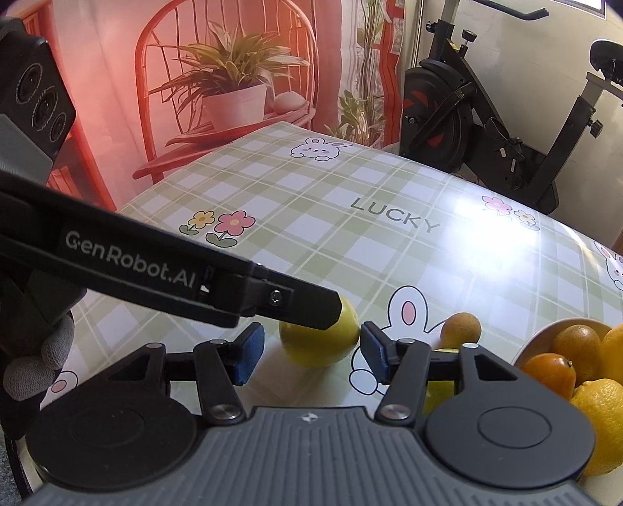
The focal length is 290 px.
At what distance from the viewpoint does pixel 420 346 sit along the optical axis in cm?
9.0

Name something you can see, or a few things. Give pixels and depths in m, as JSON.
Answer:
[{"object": "small brown fruit", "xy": [461, 329], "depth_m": 0.157}, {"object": "yellow-green round fruit", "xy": [319, 345], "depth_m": 0.128}]

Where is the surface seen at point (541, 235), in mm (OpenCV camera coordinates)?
(254, -24, 243)

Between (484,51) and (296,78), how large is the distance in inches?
36.07

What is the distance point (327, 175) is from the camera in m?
0.333

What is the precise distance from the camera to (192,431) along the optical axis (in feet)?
0.155

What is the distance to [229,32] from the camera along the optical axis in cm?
42.3

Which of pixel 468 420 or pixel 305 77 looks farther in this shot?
pixel 305 77

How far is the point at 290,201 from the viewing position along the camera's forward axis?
299mm

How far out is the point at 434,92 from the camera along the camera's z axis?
2.879ft

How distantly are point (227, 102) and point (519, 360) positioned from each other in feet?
1.975

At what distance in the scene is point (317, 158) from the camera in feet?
1.213

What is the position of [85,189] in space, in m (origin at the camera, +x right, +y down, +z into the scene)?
(-0.426, -0.129, 0.422)

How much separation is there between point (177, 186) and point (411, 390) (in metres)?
0.363

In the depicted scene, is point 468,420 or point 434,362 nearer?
point 468,420

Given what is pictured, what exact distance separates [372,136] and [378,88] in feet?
0.568

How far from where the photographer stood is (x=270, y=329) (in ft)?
0.630

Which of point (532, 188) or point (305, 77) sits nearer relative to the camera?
point (305, 77)
